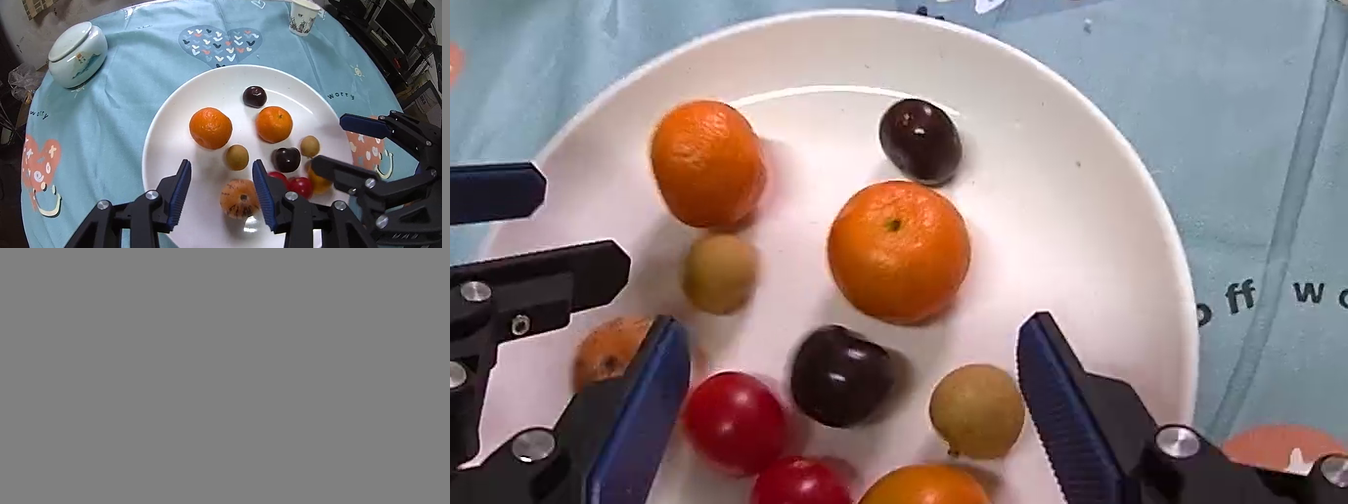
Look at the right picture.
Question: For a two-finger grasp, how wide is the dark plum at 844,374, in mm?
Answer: ~32 mm

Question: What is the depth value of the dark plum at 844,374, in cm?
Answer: ~16.4 cm

